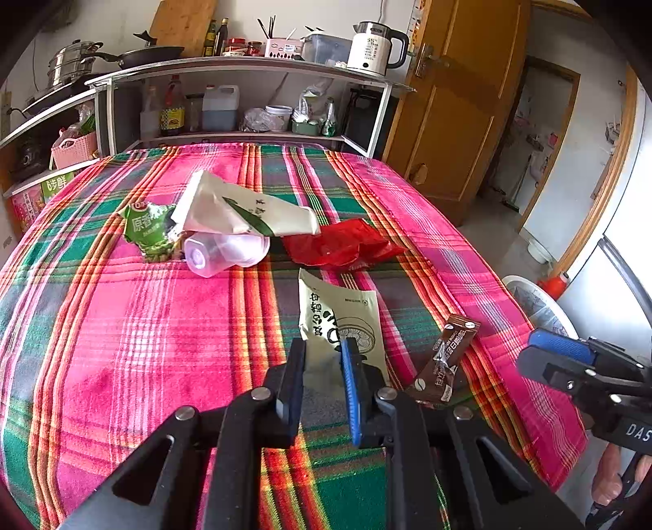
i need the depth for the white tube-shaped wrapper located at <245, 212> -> 14.1 cm
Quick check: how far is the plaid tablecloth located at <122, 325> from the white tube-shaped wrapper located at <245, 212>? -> 10.6 cm
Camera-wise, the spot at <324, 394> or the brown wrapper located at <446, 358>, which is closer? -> The spot at <324, 394>
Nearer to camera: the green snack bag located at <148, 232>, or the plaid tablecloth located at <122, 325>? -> The plaid tablecloth
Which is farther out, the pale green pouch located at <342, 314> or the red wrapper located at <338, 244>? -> The red wrapper
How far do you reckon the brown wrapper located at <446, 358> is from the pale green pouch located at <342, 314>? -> 7.4 cm
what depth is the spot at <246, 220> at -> 13.9 cm
